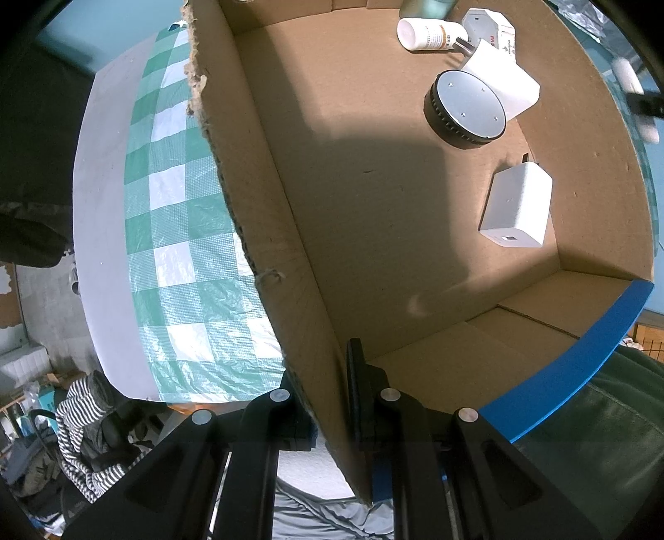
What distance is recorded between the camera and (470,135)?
133mm

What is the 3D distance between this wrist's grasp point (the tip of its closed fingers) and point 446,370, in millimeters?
71

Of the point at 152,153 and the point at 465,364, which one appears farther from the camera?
the point at 152,153

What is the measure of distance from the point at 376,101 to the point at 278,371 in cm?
22.6

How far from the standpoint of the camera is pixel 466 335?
15.8cm

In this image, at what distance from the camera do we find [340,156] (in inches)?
6.20

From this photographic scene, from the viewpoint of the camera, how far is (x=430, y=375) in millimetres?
134

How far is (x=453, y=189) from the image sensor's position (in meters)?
0.164

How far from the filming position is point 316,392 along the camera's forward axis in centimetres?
7.1

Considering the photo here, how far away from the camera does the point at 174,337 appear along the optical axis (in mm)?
190

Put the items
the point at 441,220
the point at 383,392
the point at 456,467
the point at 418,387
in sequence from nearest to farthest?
the point at 456,467 → the point at 383,392 → the point at 418,387 → the point at 441,220

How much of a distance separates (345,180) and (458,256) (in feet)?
0.319

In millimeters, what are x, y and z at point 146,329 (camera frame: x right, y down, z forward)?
(-171, 47, 189)

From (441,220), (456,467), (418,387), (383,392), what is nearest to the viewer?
(456,467)

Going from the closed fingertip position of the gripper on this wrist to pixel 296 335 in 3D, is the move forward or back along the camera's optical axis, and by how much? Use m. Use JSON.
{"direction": "back", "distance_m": 0.057}

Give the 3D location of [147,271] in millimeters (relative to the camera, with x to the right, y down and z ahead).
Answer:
(-162, -7, 183)

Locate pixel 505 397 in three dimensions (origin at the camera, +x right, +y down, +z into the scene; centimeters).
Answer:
(8.3, 5.6, 9.0)

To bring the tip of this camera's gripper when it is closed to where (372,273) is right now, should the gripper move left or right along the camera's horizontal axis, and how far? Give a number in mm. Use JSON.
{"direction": "right", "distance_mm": 28}

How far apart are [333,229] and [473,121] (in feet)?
0.412

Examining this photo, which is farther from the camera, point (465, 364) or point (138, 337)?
point (138, 337)

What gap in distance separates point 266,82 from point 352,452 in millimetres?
229

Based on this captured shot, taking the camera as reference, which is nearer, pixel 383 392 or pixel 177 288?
pixel 383 392

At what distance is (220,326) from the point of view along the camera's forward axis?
0.629 feet

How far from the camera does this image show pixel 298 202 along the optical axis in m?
0.160

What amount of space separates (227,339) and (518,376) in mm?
205

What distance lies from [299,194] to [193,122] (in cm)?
13.3

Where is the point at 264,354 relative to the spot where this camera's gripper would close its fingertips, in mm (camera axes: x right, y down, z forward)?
(-54, 26, 66)
